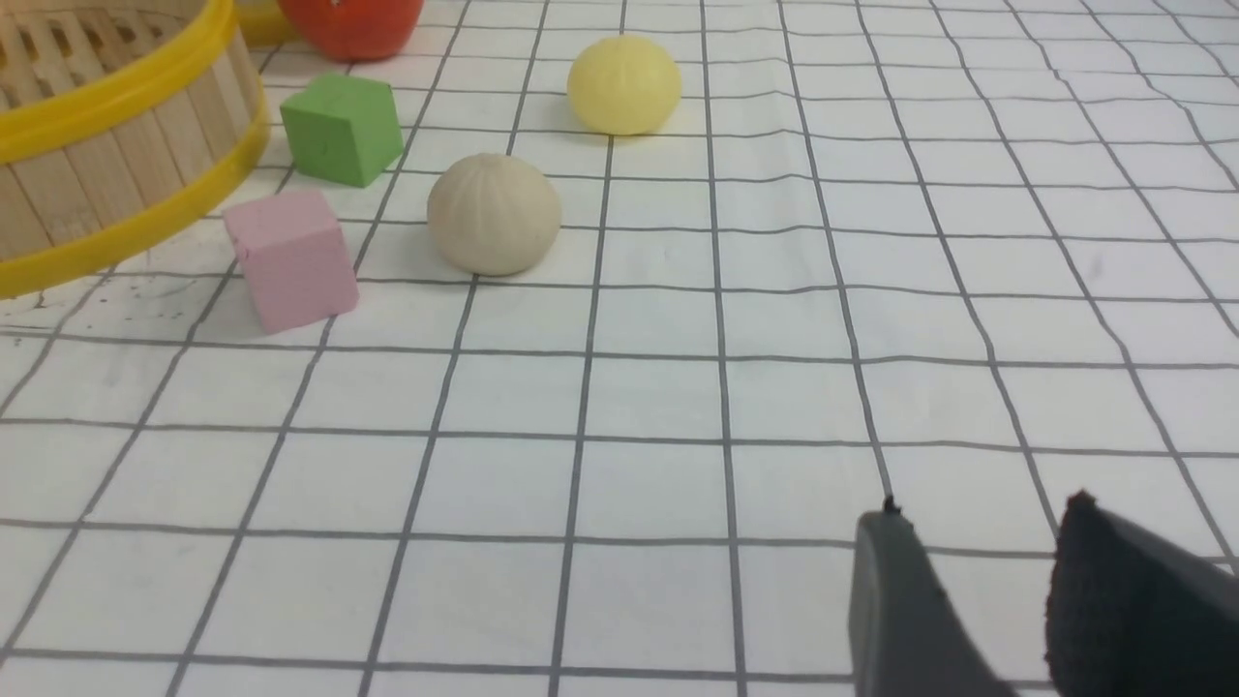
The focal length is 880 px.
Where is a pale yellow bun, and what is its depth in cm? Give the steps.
Position in the image: (622, 84)
Edge pixels: (566, 85), (681, 85)
Span in the image = 681 − 566 = 115 px
Real span ≈ 5.5 cm
Depth = focal length × real span / span in the image = 880 × 5.5 / 115 = 42.1 cm
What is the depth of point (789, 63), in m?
0.49
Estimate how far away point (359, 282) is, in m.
0.35
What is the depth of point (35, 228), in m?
0.33
